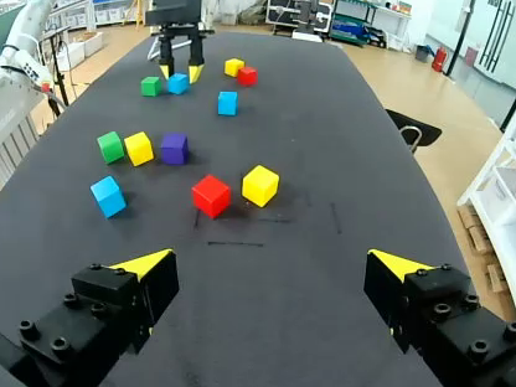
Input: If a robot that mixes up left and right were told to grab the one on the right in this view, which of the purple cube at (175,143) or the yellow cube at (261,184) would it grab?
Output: the purple cube
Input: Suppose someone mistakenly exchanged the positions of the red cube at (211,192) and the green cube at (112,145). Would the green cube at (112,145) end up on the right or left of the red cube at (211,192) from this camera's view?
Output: right
